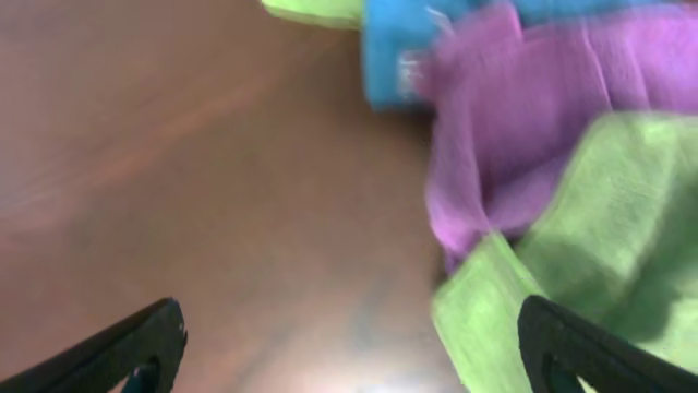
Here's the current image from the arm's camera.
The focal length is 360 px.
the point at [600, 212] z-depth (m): 0.19
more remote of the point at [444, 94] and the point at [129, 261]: point at [129, 261]
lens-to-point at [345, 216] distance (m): 0.27
